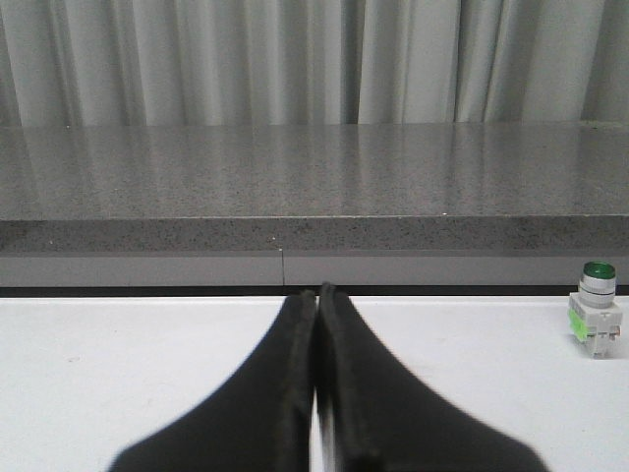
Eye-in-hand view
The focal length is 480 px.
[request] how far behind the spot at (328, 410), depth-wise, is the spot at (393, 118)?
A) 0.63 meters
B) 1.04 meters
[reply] B
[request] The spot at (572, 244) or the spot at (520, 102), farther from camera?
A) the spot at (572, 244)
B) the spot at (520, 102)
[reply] B
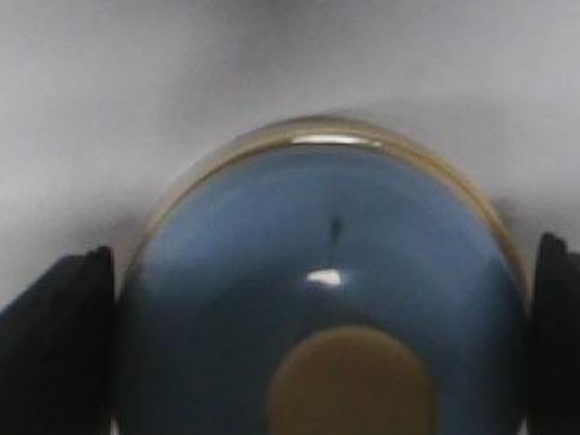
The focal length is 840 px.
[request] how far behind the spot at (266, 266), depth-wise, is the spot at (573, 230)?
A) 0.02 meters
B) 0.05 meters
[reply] B
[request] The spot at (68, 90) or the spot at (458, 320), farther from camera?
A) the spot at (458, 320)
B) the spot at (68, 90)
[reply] B
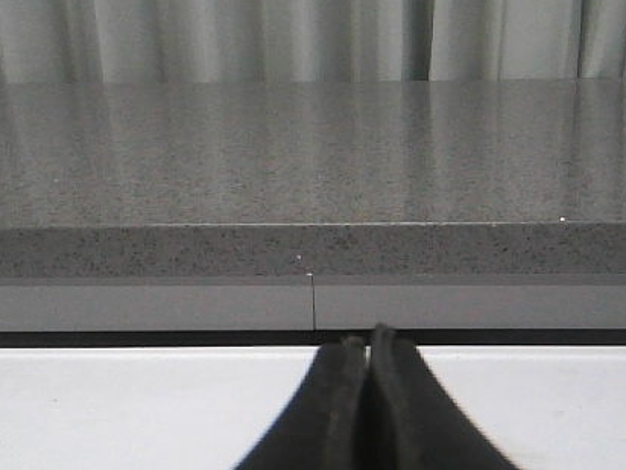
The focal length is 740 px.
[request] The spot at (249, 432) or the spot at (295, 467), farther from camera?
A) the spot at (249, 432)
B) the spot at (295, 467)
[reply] A
